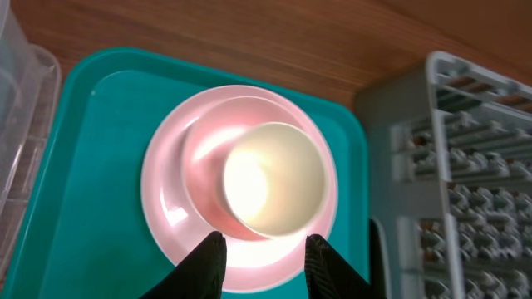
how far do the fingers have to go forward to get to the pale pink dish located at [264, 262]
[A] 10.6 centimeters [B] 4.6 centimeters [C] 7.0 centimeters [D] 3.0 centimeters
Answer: A
